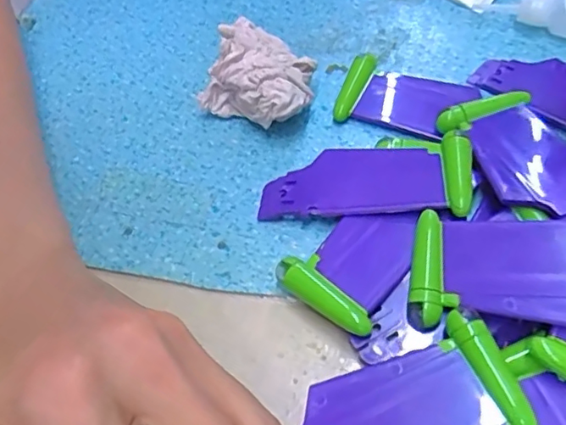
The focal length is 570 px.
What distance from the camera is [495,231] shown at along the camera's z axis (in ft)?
0.691

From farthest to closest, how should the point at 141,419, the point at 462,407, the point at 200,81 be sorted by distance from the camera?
1. the point at 200,81
2. the point at 462,407
3. the point at 141,419

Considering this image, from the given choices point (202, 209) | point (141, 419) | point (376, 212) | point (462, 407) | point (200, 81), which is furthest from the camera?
point (200, 81)

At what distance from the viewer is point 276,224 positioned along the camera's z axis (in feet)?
0.822

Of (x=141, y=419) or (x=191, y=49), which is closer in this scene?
(x=141, y=419)

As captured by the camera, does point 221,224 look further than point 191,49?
No

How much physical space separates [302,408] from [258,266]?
60 mm

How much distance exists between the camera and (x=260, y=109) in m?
0.266

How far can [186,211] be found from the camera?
0.260 m

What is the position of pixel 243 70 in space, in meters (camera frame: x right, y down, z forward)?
(-0.019, -0.067, 0.265)

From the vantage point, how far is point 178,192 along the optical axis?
0.267m

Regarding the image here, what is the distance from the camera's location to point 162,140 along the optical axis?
11.20 inches

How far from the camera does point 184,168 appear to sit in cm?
27.3

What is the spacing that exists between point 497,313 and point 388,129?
109 millimetres

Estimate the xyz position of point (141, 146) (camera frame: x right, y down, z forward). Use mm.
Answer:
(-71, -33, 284)

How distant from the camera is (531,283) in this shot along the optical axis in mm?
198

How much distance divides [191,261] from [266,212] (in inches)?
1.53

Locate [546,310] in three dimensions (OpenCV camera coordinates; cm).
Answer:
(8.9, 3.3, 19.3)

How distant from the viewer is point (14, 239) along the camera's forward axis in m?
0.210

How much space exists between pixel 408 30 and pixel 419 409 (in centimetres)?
20.8

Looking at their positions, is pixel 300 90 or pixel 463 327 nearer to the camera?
pixel 463 327

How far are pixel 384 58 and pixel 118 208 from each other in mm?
160

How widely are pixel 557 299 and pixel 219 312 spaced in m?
0.125
